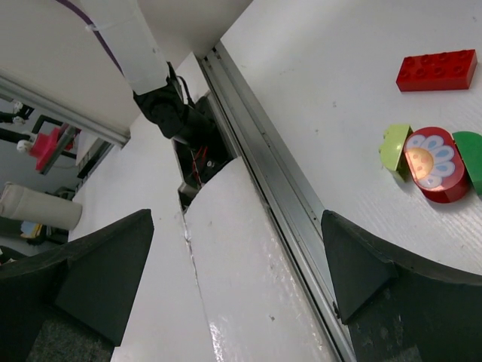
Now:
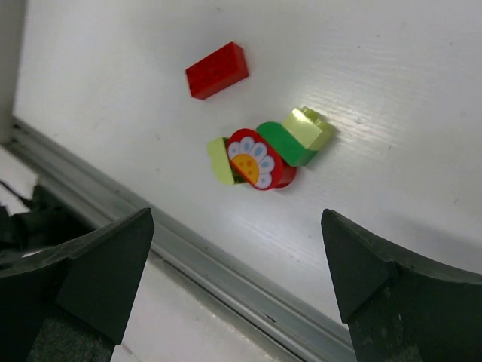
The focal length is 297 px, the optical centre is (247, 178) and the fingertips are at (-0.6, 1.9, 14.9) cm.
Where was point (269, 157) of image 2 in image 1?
[452, 163]
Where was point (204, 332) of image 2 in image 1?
[270, 282]
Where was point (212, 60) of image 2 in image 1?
[441, 58]
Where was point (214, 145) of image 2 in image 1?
[396, 130]
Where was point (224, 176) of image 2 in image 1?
[389, 159]
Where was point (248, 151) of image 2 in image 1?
[431, 149]
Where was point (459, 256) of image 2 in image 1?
out of view
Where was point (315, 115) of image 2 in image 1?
out of view
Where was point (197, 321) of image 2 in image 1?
[271, 268]
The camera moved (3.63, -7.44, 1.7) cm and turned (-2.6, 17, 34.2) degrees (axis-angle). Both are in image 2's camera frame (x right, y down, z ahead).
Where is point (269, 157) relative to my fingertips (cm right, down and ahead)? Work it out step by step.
In image 1: (452, 163)
Lens distortion: small
Corrected for the turn = (452, 163) rotated by (2.6, -17, -34.2) degrees = (307, 77)
Shift in y = 77 - 157 = -80 px
Pixels from centre = 77 - 178 = -101 px
Depth = (focal length * move down - pixels from centre * move ahead) / shift = (297 * (-7.44) - (-101) * 1.7) / (-80) = (-2209.68 - (-171.7)) / (-80) = -2037.98 / (-80) = 25.5 cm
Right of the camera = (x - centre x) * depth / focal length = (269 - 247) * 25.5 / 297 = 1.9 cm
Down from the camera = (y - centre y) * depth / focal length = (157 - 178) * 25.5 / 297 = -1.8 cm
From the fingertips = (right, down, depth) - fingertips = (1.9, -1.8, 25.5) - (-0.6, 1.9, 14.9) = (2.5, -3.7, 10.6) cm
Would the fingertips close on that exact spot? no
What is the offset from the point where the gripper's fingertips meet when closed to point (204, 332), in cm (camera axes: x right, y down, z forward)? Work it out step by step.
In image 1: (270, 282)
Lens distortion: small
Corrected for the turn = (270, 282) rotated by (2.6, -17, -34.2) degrees = (237, 262)
Shift in y = 262 - 332 = -70 px
Pixels from centre = 262 - 178 = 84 px
Depth = (focal length * move down - pixels from centre * move ahead) / shift = (297 * (-7.44) - 84 * 1.7) / (-70) = (-2209.68 - 142.8) / (-70) = -2352.48 / (-70) = 33.6 cm
Right of the camera ~ -4.9 cm
Down from the camera ~ 17.6 cm
From the fingertips = (right, down, depth) - fingertips = (-4.9, 17.6, 33.6) - (-0.6, 1.9, 14.9) = (-4.3, 15.7, 18.7) cm
Would the fingertips close on that exact spot? no
